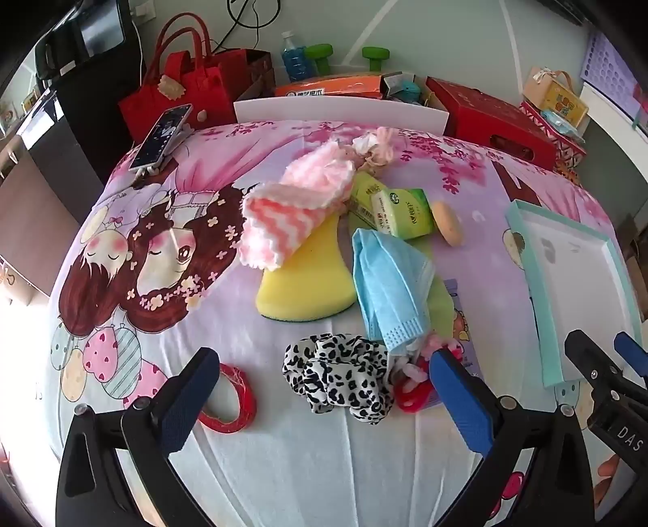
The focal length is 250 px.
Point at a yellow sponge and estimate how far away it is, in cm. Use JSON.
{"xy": [314, 286], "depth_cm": 18.1}
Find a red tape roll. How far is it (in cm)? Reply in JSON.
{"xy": [235, 375], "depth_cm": 16.5}
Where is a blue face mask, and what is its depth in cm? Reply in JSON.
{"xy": [392, 275], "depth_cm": 15.6}
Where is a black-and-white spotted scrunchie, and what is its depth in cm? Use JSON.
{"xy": [334, 370], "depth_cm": 14.1}
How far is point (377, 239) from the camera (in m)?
0.173
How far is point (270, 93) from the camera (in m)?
0.517
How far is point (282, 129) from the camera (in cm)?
35.4
